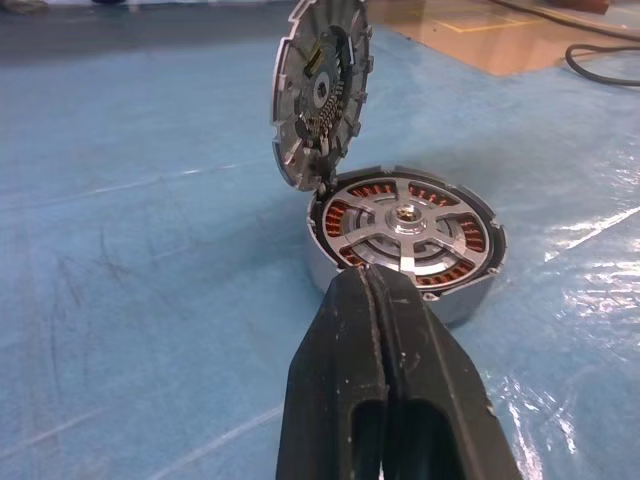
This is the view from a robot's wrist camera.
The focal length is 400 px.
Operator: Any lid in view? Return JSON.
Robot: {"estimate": true}
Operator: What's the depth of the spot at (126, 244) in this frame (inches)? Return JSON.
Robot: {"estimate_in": 8.3}
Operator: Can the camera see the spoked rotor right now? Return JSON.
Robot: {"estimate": true}
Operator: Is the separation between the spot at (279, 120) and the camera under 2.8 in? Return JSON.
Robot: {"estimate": false}
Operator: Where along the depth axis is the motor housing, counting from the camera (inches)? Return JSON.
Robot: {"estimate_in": 6.7}
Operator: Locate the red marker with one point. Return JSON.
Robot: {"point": null}
